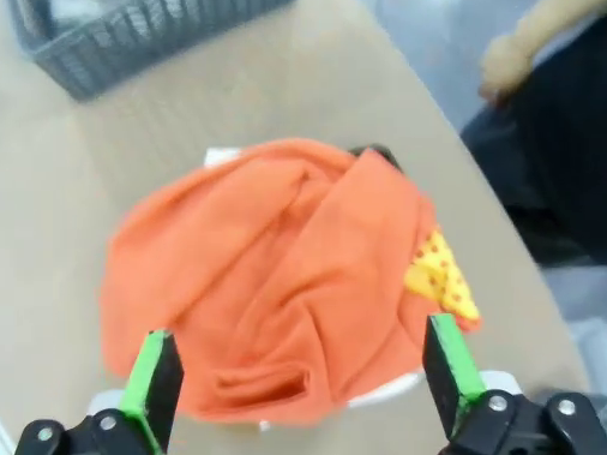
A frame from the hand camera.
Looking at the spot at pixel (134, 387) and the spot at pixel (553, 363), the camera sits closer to the spot at pixel (134, 387).
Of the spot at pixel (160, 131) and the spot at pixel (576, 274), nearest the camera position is the spot at pixel (160, 131).
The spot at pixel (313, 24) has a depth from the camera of 45.7cm.
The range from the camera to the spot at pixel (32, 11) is 37.8cm.
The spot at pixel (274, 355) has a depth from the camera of 28.2cm.
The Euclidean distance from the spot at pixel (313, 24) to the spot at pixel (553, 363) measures 47.5cm.
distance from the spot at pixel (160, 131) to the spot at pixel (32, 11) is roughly 21.5cm
